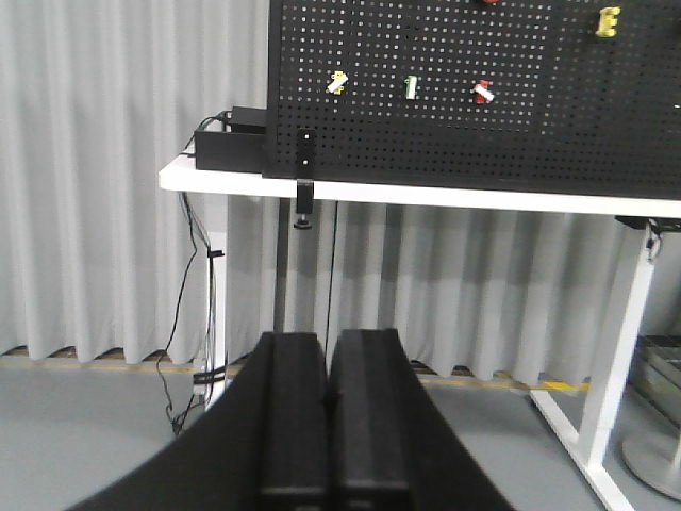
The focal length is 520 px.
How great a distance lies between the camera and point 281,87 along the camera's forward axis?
35.44 inches

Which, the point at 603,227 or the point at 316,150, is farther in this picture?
the point at 603,227

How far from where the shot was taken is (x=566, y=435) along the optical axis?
1.622m

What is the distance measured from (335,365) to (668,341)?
2.359m

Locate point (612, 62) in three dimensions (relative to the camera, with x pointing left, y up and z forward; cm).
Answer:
(-49.6, 29.8, 92.4)

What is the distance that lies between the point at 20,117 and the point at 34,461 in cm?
96.4

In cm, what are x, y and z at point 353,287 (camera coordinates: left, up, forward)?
(-8.6, -18.8, 177.1)

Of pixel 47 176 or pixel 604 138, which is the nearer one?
pixel 604 138

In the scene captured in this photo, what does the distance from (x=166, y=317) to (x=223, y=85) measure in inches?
31.64

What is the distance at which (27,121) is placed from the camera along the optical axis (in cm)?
157.9

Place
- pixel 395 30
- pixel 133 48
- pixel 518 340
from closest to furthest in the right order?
pixel 395 30 < pixel 133 48 < pixel 518 340

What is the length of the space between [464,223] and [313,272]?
51.9 cm

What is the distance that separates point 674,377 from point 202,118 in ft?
5.714

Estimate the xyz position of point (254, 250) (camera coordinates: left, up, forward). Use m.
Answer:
(0.243, -0.060, 1.734)

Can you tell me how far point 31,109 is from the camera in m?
1.578

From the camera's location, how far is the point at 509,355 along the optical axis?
1895 mm

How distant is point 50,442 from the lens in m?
1.438

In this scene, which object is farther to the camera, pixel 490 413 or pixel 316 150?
pixel 490 413

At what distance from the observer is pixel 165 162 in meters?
1.634

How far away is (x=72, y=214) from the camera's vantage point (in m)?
1.637

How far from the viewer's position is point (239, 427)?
8.3 centimetres

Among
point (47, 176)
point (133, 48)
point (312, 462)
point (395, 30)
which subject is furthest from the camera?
point (47, 176)

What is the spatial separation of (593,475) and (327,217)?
105.1cm
